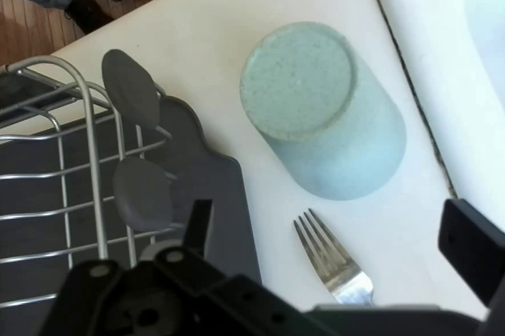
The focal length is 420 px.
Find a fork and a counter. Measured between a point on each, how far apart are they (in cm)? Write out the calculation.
Fork: at (335, 263), depth ≈ 29.3 cm
Counter: at (206, 43), depth ≈ 35.4 cm
Offset in the image plane ≈ 19.7 cm
Depth offset = 35.4 - 29.3 = 6.1 cm
Straight-line distance = √(offset in the image plane² + depth offset²) = √(19.7² + 6.1²) = 20.6 cm
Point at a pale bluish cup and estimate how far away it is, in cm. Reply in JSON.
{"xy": [304, 83], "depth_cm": 17.1}
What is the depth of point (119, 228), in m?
0.305
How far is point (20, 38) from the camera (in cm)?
166.7
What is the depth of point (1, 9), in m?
1.723
